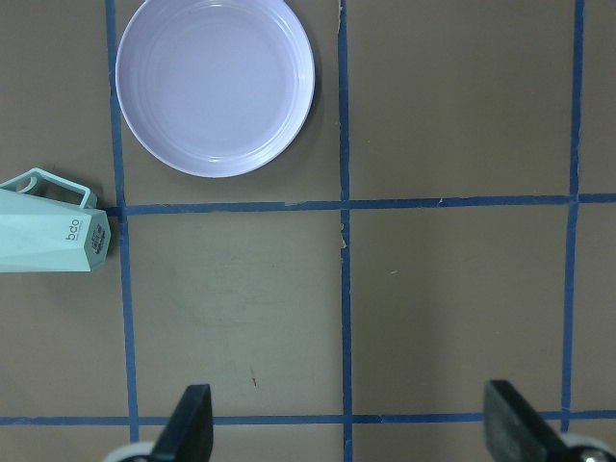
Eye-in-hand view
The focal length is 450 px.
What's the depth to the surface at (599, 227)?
18.6 inches
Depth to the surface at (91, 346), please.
19.7 inches
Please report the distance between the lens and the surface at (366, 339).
19.3 inches
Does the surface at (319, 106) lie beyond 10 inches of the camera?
yep
